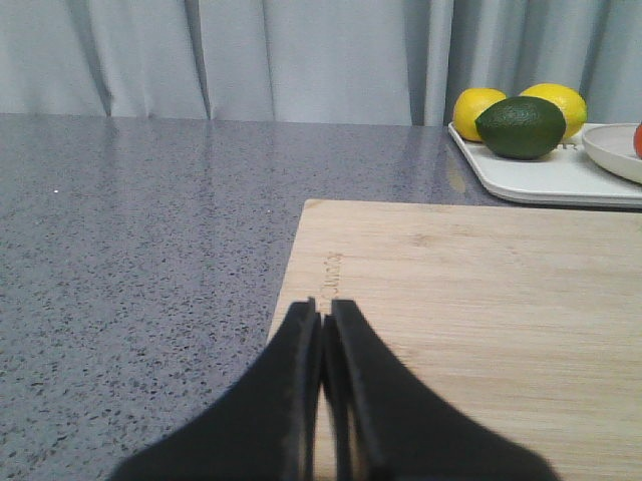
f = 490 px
**Question:** Estimate how far from the lens the point at [255, 120] is. Write numbers in words.
**Answer:** sixty-seven centimetres

**Question:** Can you measure the point at [601, 43] to the point at [167, 188]? Write numbers in words.
**Answer:** sixty centimetres

**Question:** Give me the depth of the point at [601, 43]. Write numbers in words.
**Answer:** sixty-six centimetres

**Question:** What's the range from the camera to the point at [521, 316]? Write numbers in words.
**Answer:** twenty-four centimetres

**Question:** I want to know how far the point at [406, 37] is from the camera. Write numbers in words.
**Answer:** sixty-three centimetres

**Question:** I need to know: is the point at [194, 206] over 20 centimetres from the camera?
**Answer:** yep

**Question:** How far away from the viewer does the point at [167, 188] sit? Write numbers in words.
**Answer:** forty-three centimetres

**Question:** Is the point at [568, 204] out past 70 centimetres from the camera?
**Answer:** nope

